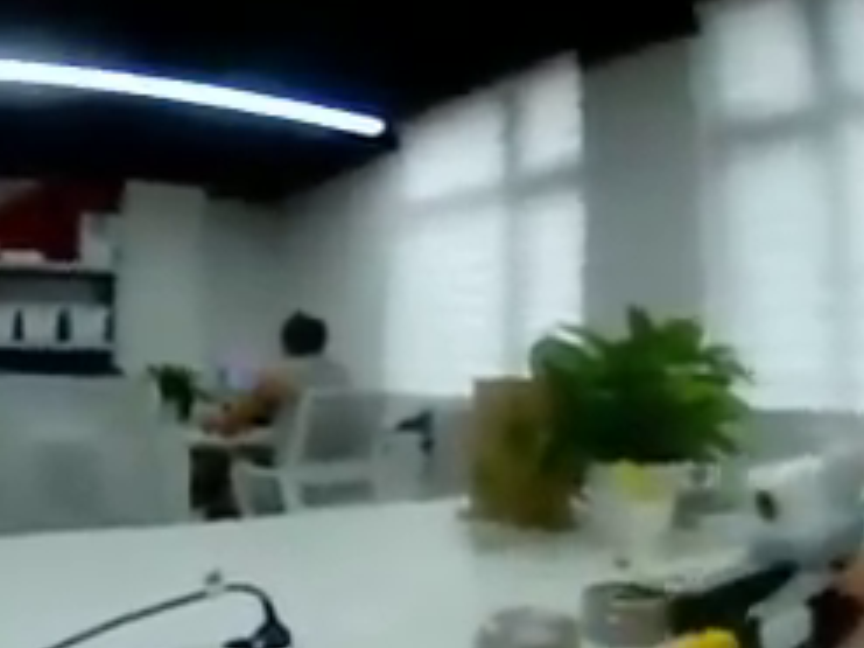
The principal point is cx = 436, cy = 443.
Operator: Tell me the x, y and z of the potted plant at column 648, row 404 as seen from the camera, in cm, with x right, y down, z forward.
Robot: 32.0, -2.3, 105.2
